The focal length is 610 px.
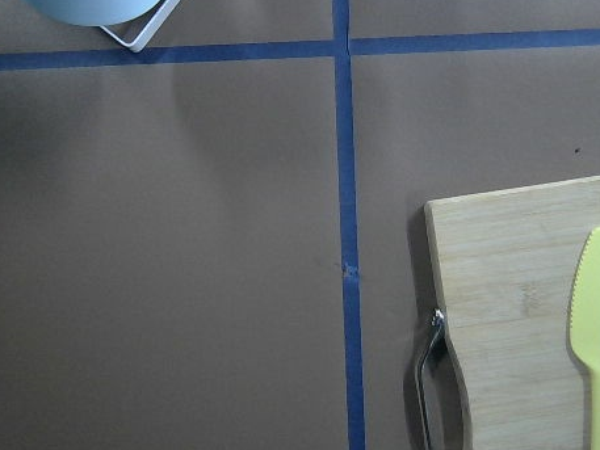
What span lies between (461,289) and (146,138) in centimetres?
20.4

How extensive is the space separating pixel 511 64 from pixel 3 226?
317 millimetres

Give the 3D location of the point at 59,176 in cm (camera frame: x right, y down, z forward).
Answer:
(-14.3, -2.9, 36.2)

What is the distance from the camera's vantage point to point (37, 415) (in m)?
0.365

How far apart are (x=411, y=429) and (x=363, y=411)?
0.031 m

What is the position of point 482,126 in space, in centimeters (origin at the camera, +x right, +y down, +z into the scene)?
(10.8, -5.8, 36.1)

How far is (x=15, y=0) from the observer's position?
0.361 metres

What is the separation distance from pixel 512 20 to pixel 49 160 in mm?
288

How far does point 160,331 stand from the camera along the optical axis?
0.364 m

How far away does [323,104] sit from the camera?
361mm

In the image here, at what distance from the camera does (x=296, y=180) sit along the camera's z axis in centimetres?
36.2

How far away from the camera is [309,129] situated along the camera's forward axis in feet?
1.187

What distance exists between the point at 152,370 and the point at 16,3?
234mm

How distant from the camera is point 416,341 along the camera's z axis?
1.193 feet

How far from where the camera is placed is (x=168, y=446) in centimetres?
36.6

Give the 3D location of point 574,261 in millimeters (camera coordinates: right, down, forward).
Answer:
(157, 21, 349)

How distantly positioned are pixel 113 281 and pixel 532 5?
0.977 feet

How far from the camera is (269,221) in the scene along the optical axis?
14.28 inches
